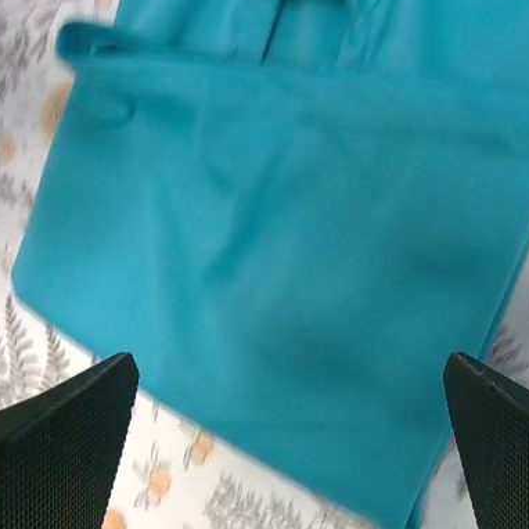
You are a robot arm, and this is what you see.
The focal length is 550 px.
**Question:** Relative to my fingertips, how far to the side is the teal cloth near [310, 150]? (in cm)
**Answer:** right: 0.7 cm

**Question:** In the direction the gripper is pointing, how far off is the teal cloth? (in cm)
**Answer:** 9.8 cm

